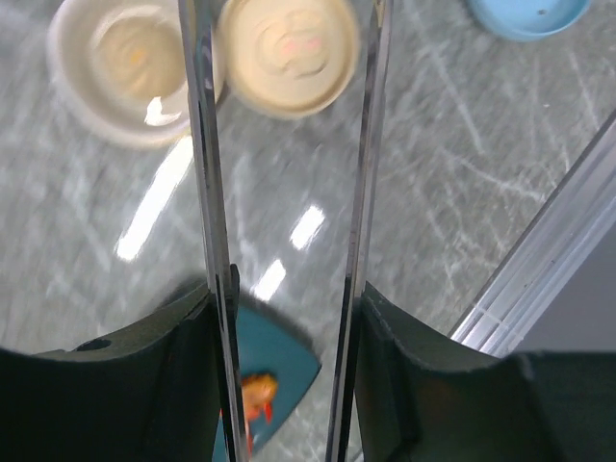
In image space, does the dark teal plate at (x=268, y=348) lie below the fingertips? yes
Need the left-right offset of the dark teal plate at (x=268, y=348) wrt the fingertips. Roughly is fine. 4 centimetres left
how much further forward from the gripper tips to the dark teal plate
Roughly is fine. 8 centimetres
